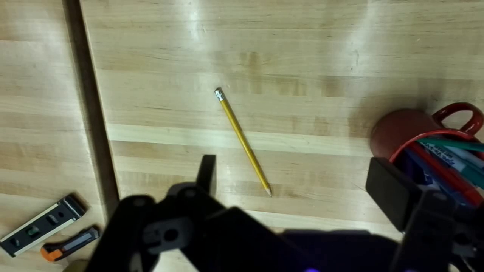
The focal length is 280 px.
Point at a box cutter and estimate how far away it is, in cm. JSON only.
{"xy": [70, 243], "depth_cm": 50.8}
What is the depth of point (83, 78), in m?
0.386
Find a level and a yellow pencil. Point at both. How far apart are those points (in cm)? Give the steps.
Level: at (42, 226), depth ≈ 49.3 cm
Yellow pencil: at (245, 143), depth ≈ 38.0 cm
Difference across the image ≈ 39.0 cm
Depth difference = 49.3 - 38.0 = 11.3 cm
Total distance = sqrt(difference across the image^2 + depth difference^2) = sqrt(39.0^2 + 11.3^2) = 40.6 cm
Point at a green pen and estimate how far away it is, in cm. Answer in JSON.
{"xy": [447, 144], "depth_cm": 27.5}
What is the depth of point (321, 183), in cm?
39.2
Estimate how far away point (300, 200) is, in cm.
40.9
